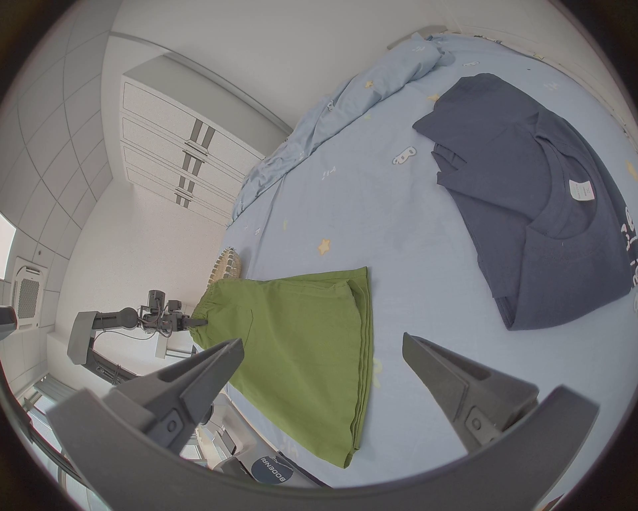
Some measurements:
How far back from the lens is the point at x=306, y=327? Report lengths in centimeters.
Around 28.8 cm.
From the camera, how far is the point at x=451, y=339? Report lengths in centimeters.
It's 14.4 cm away.
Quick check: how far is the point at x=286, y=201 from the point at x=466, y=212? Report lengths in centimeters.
approx 54.1 cm
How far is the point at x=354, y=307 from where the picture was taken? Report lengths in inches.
I'd say 9.3 in.
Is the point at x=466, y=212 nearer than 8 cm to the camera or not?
no
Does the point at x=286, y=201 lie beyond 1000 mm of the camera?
no
